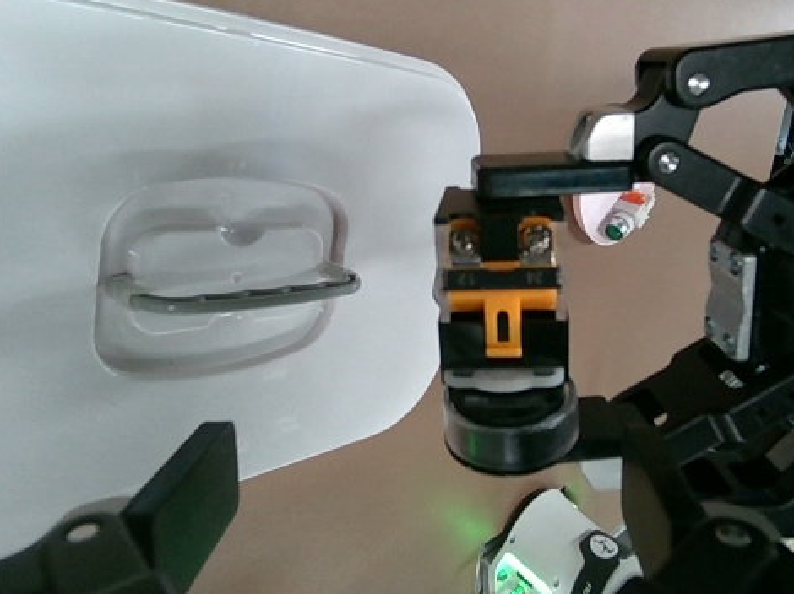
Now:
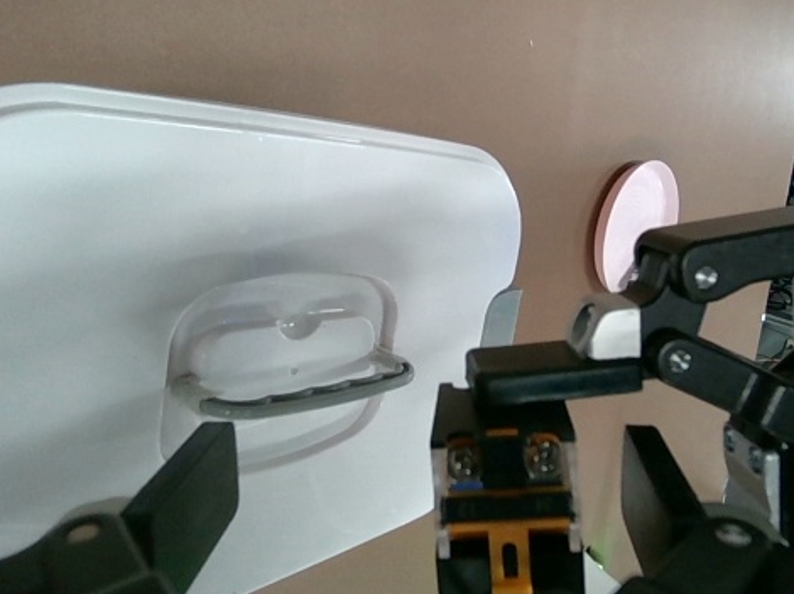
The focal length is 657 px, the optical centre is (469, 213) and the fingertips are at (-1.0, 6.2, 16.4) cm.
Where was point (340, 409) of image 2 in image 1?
[288, 320]
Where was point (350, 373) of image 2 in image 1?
[294, 281]
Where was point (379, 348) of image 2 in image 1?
[328, 262]
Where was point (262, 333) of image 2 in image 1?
[202, 236]
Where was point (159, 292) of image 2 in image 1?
[88, 185]
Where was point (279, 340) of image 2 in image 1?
[220, 245]
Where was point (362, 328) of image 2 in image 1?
[309, 240]
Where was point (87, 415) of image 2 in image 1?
[12, 305]
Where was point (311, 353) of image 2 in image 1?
[254, 261]
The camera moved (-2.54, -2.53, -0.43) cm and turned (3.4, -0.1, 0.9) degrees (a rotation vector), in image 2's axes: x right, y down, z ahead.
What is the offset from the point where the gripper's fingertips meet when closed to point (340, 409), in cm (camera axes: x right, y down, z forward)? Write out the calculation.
In image 1: (288, 320)
Lens distortion: small
With the camera's turn undone = (288, 320) rotated by (-3.4, 0.1, -0.9) degrees = (289, 363)
Shift in x = 289 - 340 = -51 px
Pixels from centre = 289 - 469 = -180 px
Depth = (focal length · move right - pixels from centre · move ahead) / shift = (657 · (-2.54) - (-180) · (-0.43)) / (-51) = (-1668.78 - 77.4) / (-51) = -1746.18 / (-51) = 34.2 cm
Right of the camera = (x - centre x) · depth / focal length = (340 - 469) · 34.2 / 657 = -6.7 cm
Down from the camera = (y - centre y) · depth / focal length = (409 - 213) · 34.2 / 657 = 10.2 cm
Offset = (right, down, depth) - fingertips = (-6.7, 10.2, 34.2) - (-1.0, 6.2, 16.4) = (-5.7, 4.0, 17.8) cm
Would closing now pinch that exact spot? no
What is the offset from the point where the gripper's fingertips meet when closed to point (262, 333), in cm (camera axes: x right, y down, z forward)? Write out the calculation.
In image 1: (202, 236)
Lens distortion: small
With the camera's turn undone = (202, 236) rotated by (-3.4, 0.1, -0.9) degrees = (203, 279)
Shift in x = 203 - 262 = -59 px
Pixels from centre = 203 - 469 = -266 px
Depth = (focal length · move right - pixels from centre · move ahead) / shift = (657 · (-2.54) - (-266) · (-0.43)) / (-59) = (-1668.78 - 114.38) / (-59) = -1783.16 / (-59) = 30.2 cm
Right of the camera = (x - centre x) · depth / focal length = (262 - 469) · 30.2 / 657 = -9.5 cm
Down from the camera = (y - centre y) · depth / focal length = (333 - 213) · 30.2 / 657 = 5.5 cm
Offset = (right, down, depth) - fingertips = (-9.5, 5.5, 30.2) - (-1.0, 6.2, 16.4) = (-8.5, -0.7, 13.8) cm
Would closing now pinch that exact spot? no
